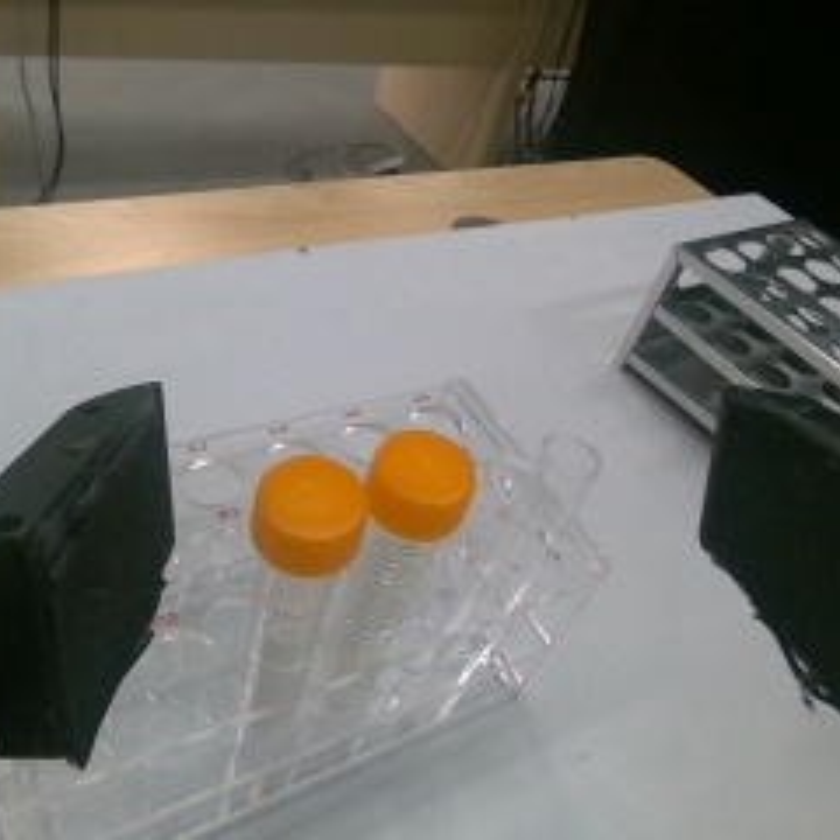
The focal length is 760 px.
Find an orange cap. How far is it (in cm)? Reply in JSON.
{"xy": [313, 495], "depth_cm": 13.8}
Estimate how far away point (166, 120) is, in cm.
197.9
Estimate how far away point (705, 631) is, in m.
0.28
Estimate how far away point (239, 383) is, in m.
0.33
